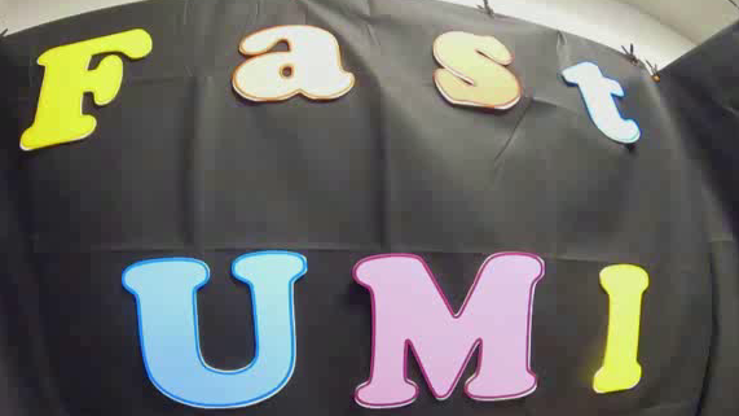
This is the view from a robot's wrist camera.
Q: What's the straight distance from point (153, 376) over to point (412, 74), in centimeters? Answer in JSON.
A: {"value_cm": 84.0}
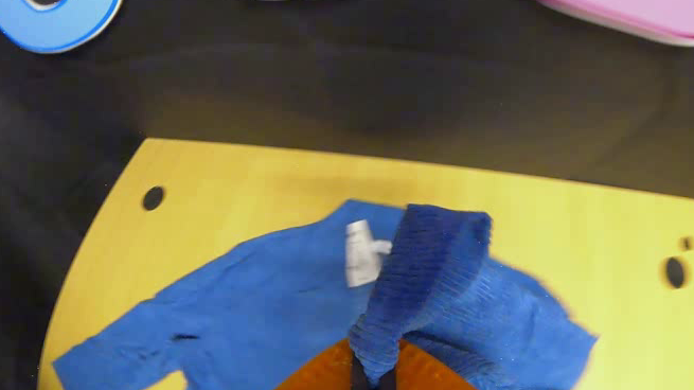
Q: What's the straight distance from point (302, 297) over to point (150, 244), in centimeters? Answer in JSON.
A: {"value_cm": 27.3}
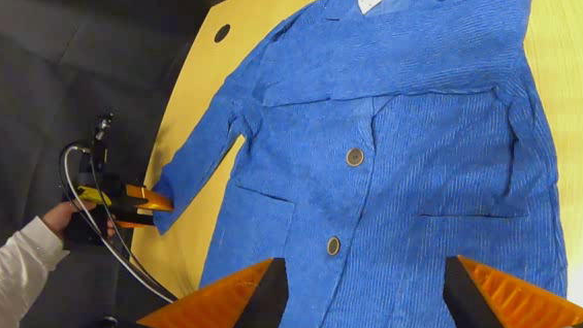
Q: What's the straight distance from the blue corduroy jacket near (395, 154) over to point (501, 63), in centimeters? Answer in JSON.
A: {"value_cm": 16.1}
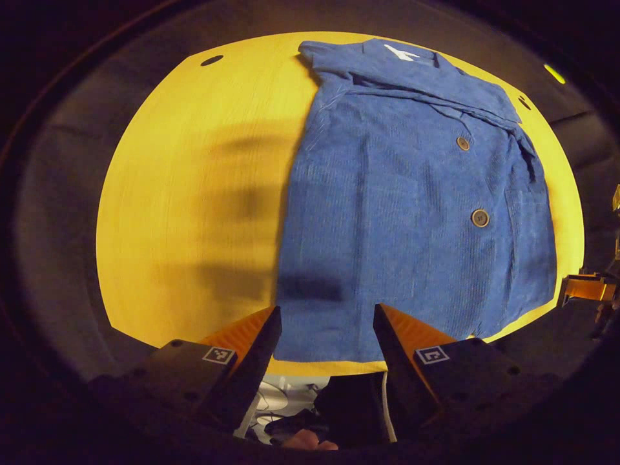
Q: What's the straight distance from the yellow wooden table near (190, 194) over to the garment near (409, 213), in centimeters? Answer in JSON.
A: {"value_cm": 24.1}
